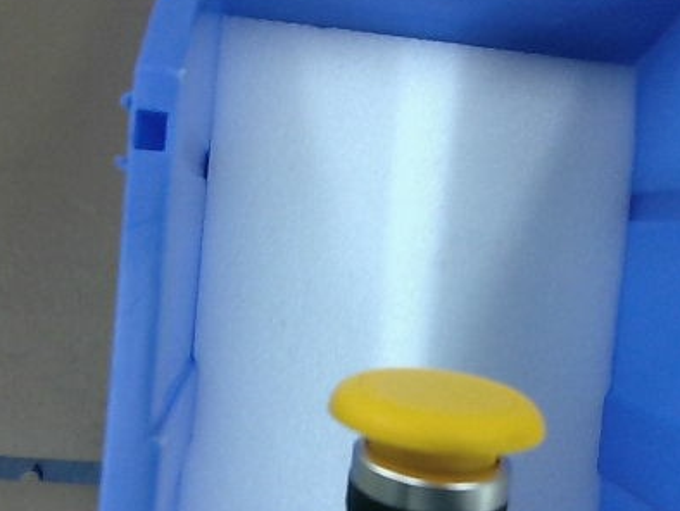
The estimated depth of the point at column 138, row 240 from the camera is 20.9 cm.
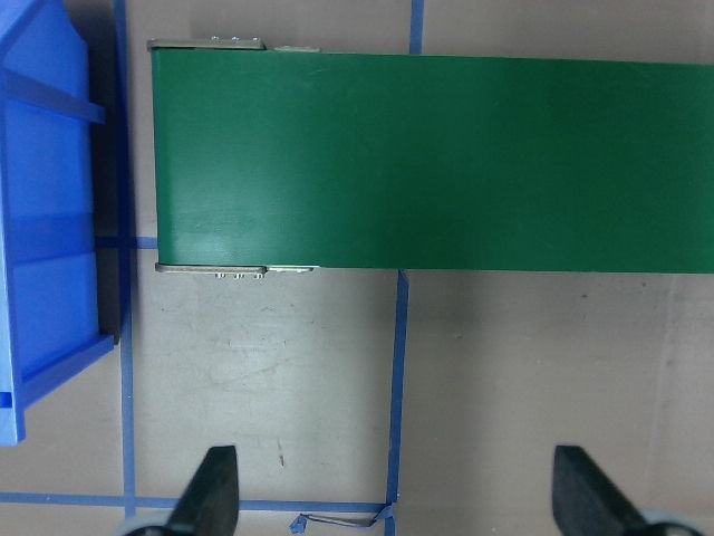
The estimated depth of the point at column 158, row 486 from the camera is 47.2 cm.
